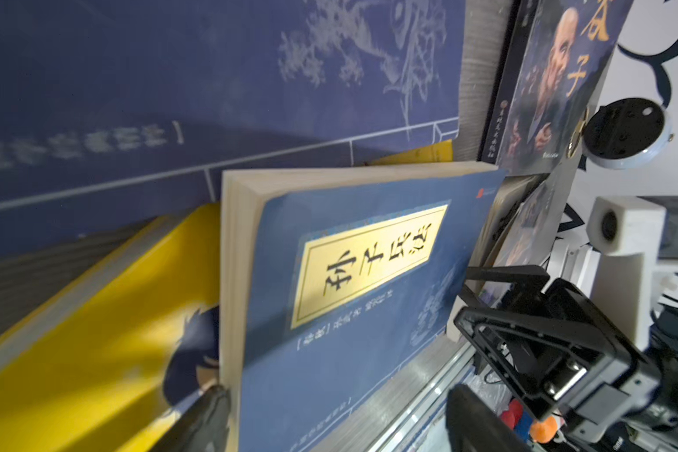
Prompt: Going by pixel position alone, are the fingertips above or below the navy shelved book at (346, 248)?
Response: below

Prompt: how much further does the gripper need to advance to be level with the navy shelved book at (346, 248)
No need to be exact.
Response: 2 cm

